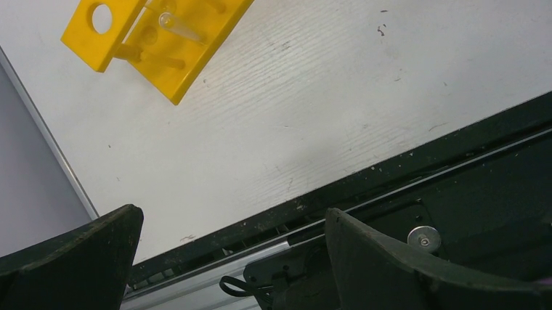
Looking down the gripper's axis, how far ahead of the tips is the yellow holed rack at pixel (183, 28)?
A) 1.7 inches
B) 12.6 inches
C) 3.3 inches
D) 6.4 inches
Answer: D
Does the yellow holed rack at pixel (183, 28) lie left or right of the jaws?
A) left
B) right
Answer: A
